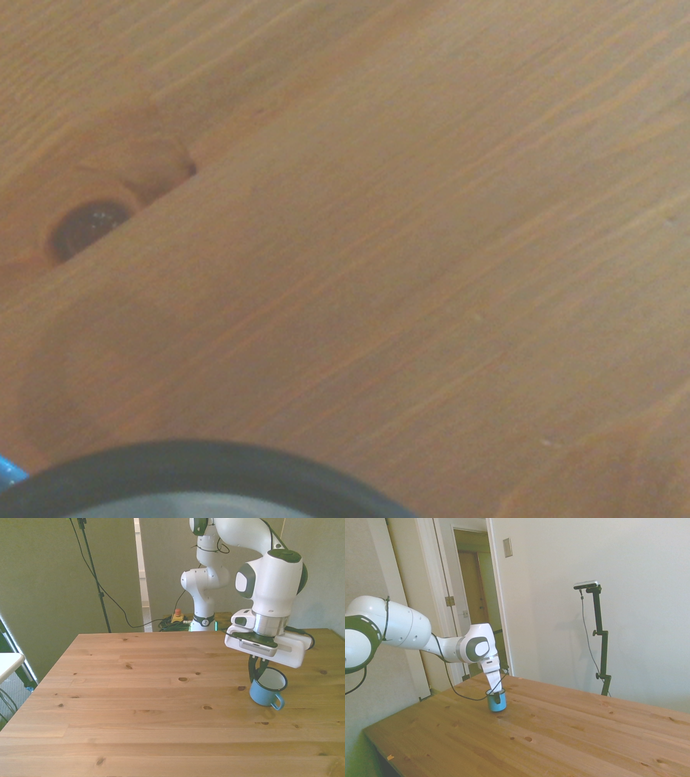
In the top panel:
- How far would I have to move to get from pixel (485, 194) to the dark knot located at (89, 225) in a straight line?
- 8.6 cm.
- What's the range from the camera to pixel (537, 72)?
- 21.1 cm.
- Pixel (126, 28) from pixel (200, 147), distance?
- 3.1 cm.
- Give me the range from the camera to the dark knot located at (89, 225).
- 19.7 cm.
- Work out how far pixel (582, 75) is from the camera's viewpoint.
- 21.1 cm.
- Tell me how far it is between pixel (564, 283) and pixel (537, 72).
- 4.7 cm.
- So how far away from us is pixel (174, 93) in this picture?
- 20.3 cm.
